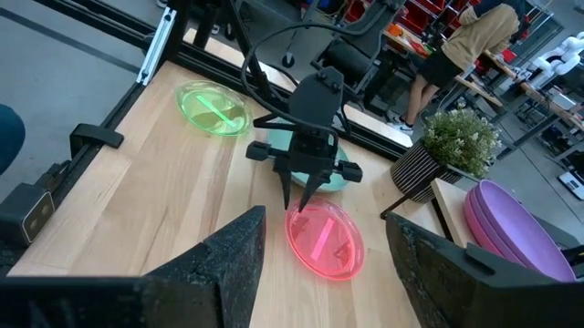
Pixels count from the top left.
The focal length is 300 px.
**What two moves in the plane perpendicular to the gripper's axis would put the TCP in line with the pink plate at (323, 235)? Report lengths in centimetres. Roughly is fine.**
right 4 and down 24

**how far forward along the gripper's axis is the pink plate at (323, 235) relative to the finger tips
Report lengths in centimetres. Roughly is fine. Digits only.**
34

